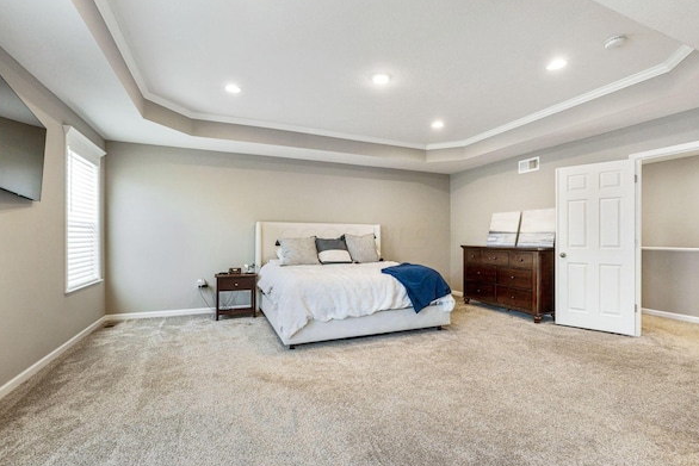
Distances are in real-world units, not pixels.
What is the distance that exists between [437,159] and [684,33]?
3.58 metres

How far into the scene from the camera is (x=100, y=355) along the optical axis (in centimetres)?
311

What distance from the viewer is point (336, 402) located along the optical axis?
2231mm

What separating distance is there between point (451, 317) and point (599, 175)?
245 cm

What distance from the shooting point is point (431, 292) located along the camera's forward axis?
3.72 metres

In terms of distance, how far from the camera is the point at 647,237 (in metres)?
4.69

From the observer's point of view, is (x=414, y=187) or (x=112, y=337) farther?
(x=414, y=187)

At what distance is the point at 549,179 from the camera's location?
189 inches

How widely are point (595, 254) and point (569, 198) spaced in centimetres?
73

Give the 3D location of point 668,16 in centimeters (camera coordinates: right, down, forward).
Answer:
(183, -125, 194)

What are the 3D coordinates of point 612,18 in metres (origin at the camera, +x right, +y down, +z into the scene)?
(1.82, -1.49, 2.34)

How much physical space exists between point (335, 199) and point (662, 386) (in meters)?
4.44

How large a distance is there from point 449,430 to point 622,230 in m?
3.28

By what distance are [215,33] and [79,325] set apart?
3268 millimetres

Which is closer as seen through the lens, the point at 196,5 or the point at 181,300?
the point at 196,5

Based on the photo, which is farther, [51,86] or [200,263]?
[200,263]

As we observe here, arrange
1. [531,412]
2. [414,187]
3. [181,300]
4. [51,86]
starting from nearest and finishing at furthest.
[531,412] < [51,86] < [181,300] < [414,187]

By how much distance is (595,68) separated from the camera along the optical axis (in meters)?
3.05

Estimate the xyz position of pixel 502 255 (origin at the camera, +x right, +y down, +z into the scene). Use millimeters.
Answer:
(2179, 324, 4762)

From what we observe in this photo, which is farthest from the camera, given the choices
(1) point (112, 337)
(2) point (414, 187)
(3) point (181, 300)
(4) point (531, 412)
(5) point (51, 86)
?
(2) point (414, 187)

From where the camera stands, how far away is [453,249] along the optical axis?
21.2 feet

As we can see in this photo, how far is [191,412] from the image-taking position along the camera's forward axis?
82.4 inches

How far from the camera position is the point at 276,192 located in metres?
5.30
